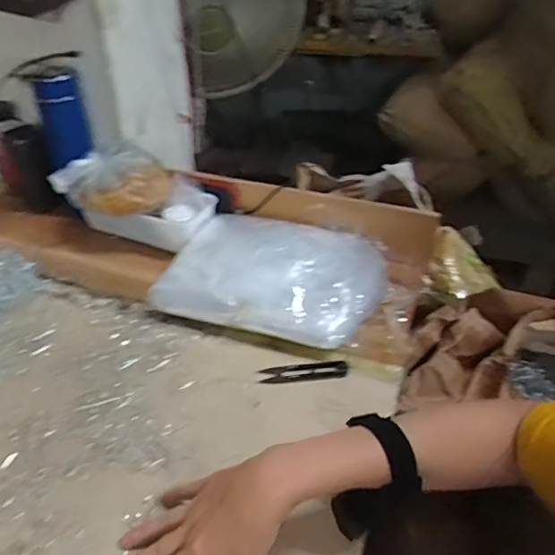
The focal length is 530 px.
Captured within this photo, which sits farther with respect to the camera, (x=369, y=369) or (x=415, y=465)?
(x=369, y=369)

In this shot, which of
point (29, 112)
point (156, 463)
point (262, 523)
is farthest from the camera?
point (29, 112)

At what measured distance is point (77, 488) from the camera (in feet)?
1.611

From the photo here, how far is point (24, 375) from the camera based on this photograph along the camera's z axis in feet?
1.958

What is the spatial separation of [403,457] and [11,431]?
400 millimetres

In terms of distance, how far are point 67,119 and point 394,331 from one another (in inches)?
21.85

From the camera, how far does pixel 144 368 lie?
1.960 feet

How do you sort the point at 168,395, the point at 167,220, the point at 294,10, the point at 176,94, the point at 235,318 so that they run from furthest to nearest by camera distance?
the point at 294,10, the point at 176,94, the point at 167,220, the point at 235,318, the point at 168,395

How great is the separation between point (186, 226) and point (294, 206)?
0.523 ft

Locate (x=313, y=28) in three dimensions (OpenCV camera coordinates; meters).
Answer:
(0.118, -0.810, 1.706)

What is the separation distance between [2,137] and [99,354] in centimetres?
40.9

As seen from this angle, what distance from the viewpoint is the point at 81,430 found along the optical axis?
0.539 meters

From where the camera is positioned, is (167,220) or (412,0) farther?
(412,0)

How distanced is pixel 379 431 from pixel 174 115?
0.679 m

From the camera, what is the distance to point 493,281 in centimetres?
88.4

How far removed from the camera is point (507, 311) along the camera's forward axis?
70.7cm

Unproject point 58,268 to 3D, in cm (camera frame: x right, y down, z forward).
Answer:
(-31.0, -1.3, 74.3)

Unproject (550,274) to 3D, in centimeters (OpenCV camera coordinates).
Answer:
(76.6, -0.9, 147.1)

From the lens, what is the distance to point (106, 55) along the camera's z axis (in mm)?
730

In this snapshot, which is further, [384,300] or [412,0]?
[412,0]

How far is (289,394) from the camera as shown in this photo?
0.573 metres

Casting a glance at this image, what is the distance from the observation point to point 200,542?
392 millimetres
